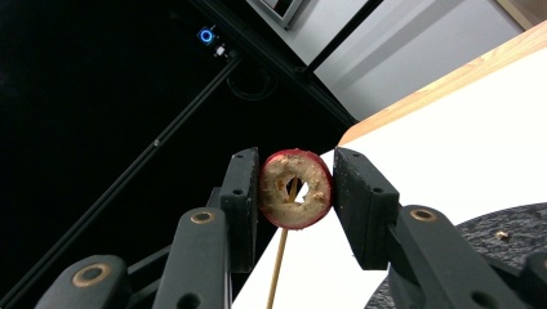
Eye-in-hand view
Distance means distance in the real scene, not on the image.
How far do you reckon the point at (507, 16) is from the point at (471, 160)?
Approx. 49.4 inches.

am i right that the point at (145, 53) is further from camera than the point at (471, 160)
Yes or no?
Yes.

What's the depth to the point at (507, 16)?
Approx. 42.8 inches.

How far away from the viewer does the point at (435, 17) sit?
Approx. 47.4 inches.

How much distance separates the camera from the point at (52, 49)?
Approx. 44.9 inches.

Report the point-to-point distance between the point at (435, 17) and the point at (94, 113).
Approx. 59.4 inches.

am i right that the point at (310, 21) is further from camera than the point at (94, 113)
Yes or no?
Yes.

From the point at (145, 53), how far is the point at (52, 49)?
Approx. 13.8 inches.

